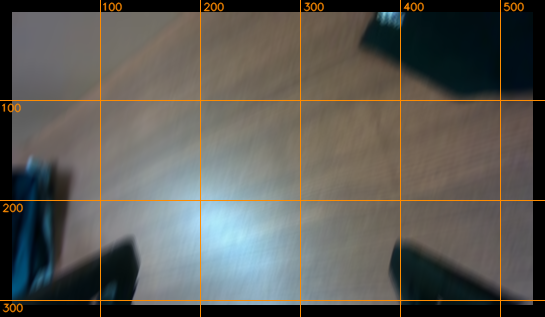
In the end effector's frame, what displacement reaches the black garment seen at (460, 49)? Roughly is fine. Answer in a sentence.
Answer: To touch the black garment seen at (460, 49), the robot must shift its gripper 0.16 m right, 0.06 m up and 0.16 m forward.
